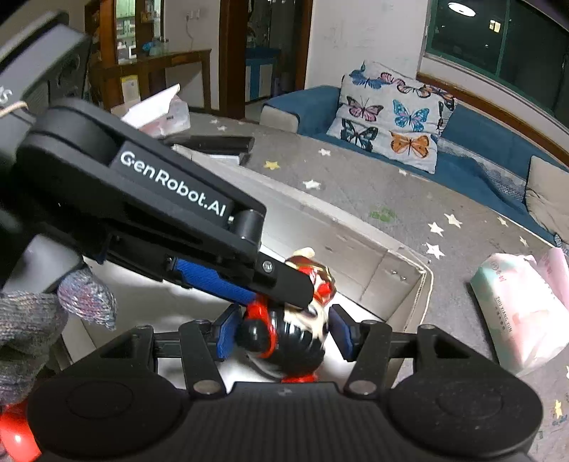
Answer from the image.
<question>What's the camera's distance to the spot at (358, 186)? Answer in a sentence.</question>
<answer>Its depth is about 356 mm.</answer>
<question>What's the camera's distance to the spot at (367, 197)? Answer in a sentence.</question>
<answer>Its depth is about 337 mm.</answer>
<question>What's the camera's distance to the spot at (258, 315)? Answer in a sentence.</question>
<answer>Its depth is about 129 mm.</answer>
<question>What's the camera's distance to the spot at (144, 115)? Answer in a sentence.</question>
<answer>Its depth is about 349 mm.</answer>
